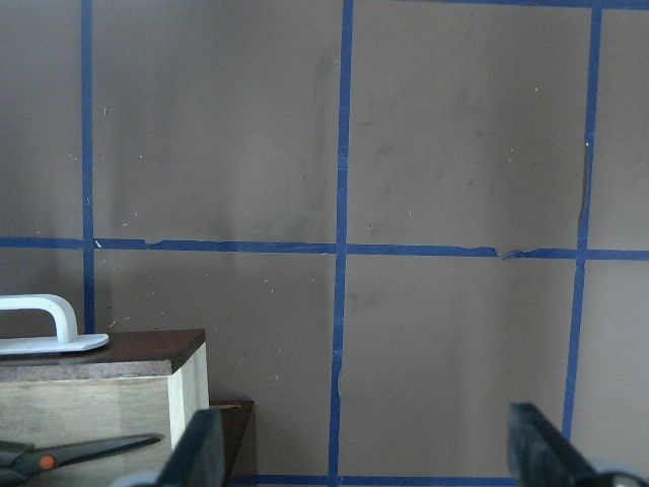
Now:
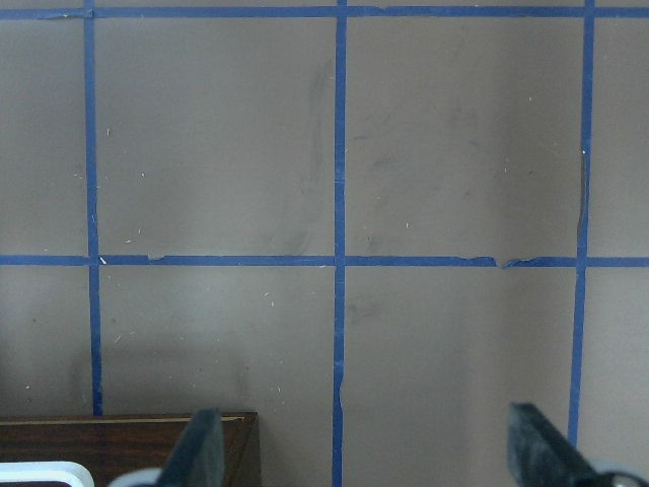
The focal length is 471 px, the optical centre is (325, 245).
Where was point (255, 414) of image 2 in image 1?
[251, 403]
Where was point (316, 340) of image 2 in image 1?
[316, 328]
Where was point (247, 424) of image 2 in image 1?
[245, 413]
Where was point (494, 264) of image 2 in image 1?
[495, 254]
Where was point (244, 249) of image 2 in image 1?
[244, 235]
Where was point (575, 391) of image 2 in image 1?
[571, 382]
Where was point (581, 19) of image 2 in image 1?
[589, 10]
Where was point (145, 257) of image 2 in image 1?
[142, 241]
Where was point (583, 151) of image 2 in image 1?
[587, 143]
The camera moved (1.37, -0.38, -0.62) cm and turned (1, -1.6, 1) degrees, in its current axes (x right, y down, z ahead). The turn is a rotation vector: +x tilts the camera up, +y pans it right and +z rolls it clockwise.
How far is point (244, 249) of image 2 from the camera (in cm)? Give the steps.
Same point in image 1: (244, 235)
Lens distortion: small
Without the rotation = (244, 235) rotated by (-1, 1.6, -1) degrees = (257, 245)
Disparity in x = 257 - 244 = 13 px
Pixels from centre = 257 - 325 = -68 px
Depth = (focal length * move right - pixels from centre * move ahead) / disparity = (471 * 1.37 - (-68) * (-0.62)) / 13 = (645.27 - 42.16) / 13 = 603.11 / 13 = 46.4 cm
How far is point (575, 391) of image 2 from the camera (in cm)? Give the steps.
Same point in image 1: (571, 382)
Lens distortion: small
Without the rotation = (571, 382) rotated by (-1, 1.6, -1) degrees = (592, 389)
Disparity in x = 592 - 575 = 17 px
Pixels from centre = 592 - 325 = 267 px
Depth = (focal length * move right - pixels from centre * move ahead) / disparity = (471 * 1.37 - 267 * (-0.62)) / 17 = (645.27 - (-165.54)) / 17 = 810.81 / 17 = 47.7 cm
